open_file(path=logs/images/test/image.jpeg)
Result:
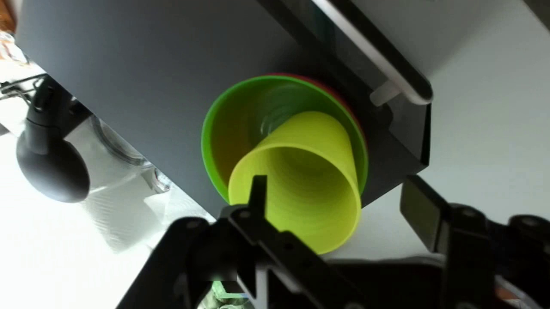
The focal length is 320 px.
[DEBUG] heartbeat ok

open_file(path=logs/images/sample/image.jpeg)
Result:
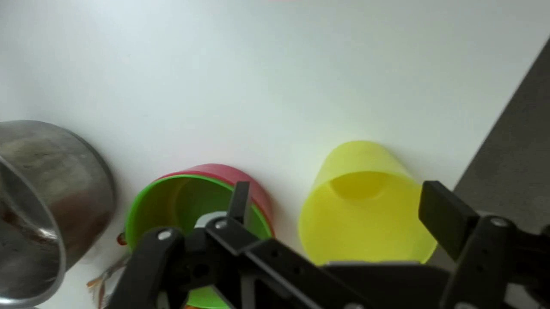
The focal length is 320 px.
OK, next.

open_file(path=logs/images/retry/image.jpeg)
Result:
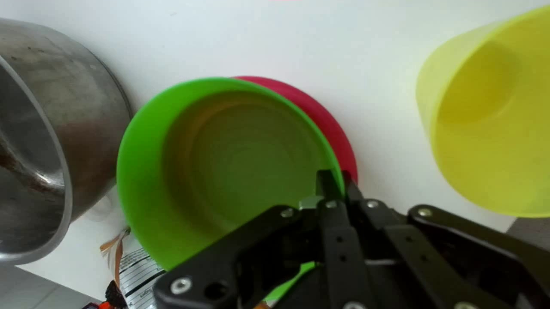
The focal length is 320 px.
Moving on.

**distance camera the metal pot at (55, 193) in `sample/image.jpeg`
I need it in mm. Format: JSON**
{"result_mm": 225}

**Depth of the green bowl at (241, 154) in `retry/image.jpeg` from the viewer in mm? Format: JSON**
{"result_mm": 220}

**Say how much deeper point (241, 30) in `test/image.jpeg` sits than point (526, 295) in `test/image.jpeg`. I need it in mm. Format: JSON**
{"result_mm": 128}

